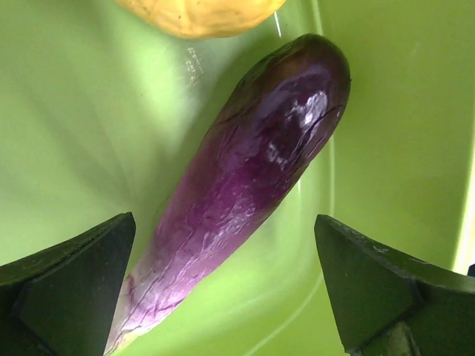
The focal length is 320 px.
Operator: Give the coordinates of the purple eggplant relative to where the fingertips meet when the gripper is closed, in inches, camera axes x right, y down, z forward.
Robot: (0.6, -0.7, -1.0)
